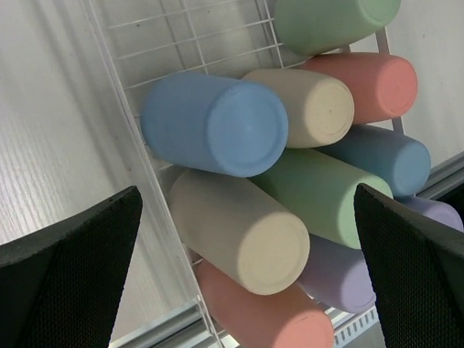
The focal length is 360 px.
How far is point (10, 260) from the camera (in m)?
0.076
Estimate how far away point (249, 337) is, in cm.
28.2
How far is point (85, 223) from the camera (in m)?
0.103
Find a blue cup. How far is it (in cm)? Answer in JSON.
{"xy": [220, 125], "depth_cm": 21.6}
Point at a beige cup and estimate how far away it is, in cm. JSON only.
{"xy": [228, 221], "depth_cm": 25.7}
